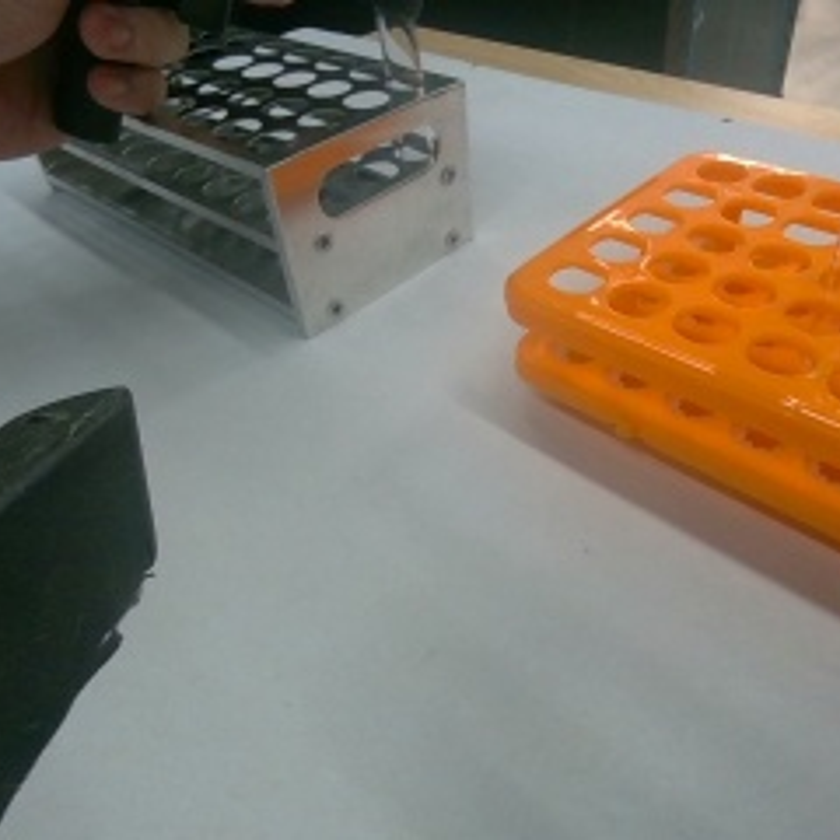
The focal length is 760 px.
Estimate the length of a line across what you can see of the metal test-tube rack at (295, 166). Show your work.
Actual size ≈ 11.3 cm
Edge pixels: (212, 270), (341, 54)
Size in pixels = sqrt((341 - 212)^2 + (270 - 54)^2) = 252 px
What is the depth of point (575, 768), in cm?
17.3
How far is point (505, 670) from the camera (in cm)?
19.3
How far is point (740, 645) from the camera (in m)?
0.194
